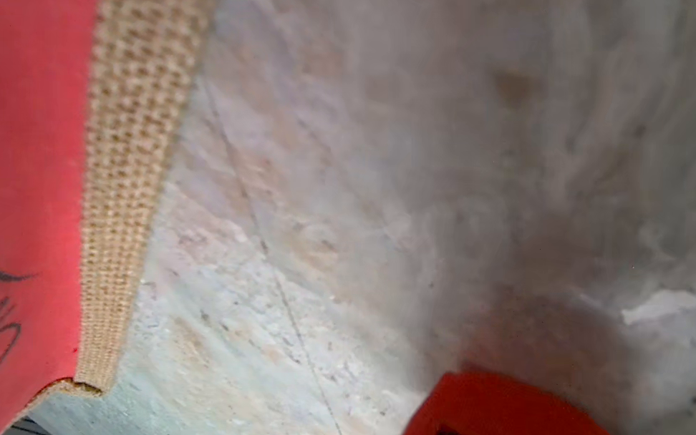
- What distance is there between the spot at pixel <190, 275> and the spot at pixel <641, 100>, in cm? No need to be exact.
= 11
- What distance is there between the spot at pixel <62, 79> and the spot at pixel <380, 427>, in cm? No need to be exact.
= 9
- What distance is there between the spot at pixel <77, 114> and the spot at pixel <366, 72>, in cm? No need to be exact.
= 5
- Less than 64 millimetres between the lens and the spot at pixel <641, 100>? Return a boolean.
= true
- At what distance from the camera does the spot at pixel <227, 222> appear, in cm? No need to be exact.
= 10
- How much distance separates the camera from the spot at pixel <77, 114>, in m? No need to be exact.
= 0.09
